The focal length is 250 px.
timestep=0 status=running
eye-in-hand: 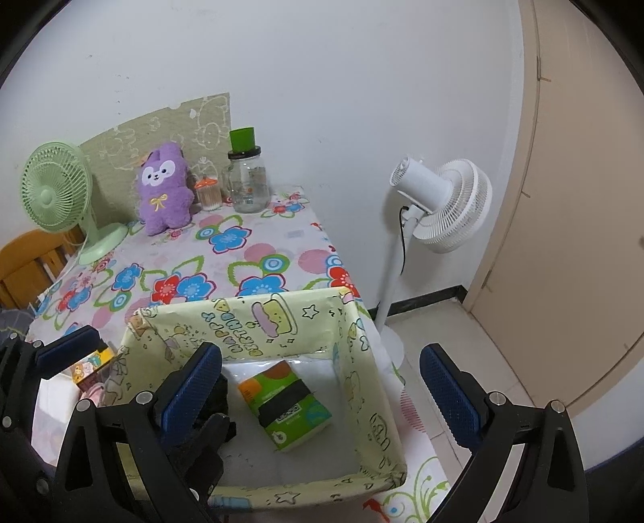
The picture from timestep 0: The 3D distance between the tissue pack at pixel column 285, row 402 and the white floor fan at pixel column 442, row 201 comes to 0.607m.
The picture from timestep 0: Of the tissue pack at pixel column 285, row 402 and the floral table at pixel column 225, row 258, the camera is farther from the floral table.
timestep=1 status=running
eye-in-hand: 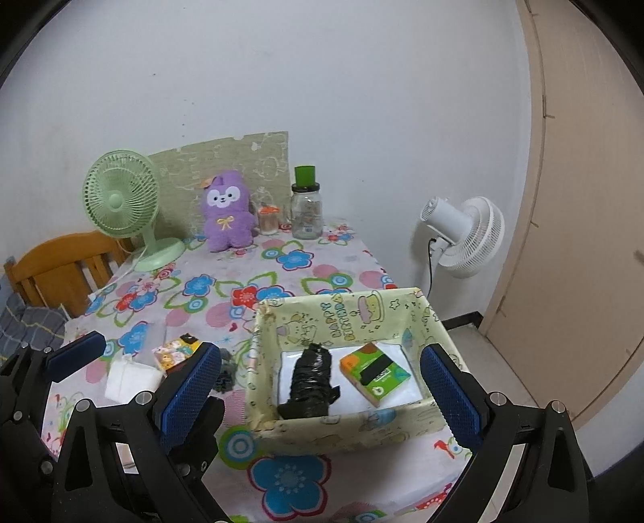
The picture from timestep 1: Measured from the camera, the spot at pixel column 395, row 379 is 0.255m away.
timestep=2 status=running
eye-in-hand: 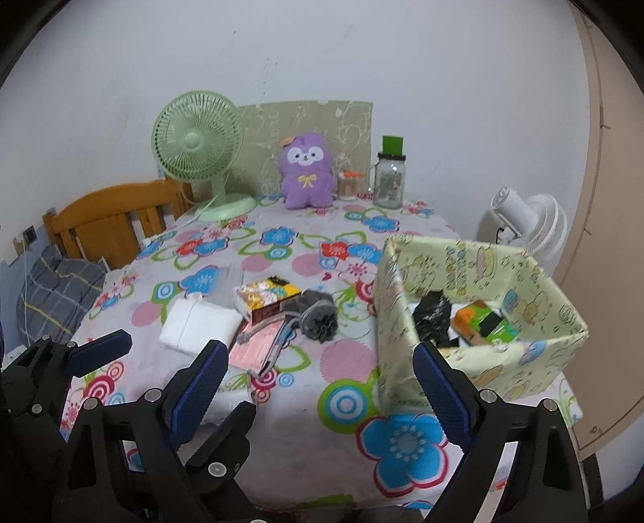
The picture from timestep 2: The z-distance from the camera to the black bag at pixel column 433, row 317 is 0.235m.
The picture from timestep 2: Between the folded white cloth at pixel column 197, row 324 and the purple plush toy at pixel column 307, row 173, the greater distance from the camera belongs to the purple plush toy.
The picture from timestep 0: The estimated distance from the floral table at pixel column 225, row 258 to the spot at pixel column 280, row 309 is 0.247m.
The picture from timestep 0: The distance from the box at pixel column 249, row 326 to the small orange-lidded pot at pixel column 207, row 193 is 0.450m.
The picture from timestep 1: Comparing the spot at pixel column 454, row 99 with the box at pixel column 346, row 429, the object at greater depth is the spot at pixel column 454, row 99.
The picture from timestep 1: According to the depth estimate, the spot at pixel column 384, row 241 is 0.869m from the camera.
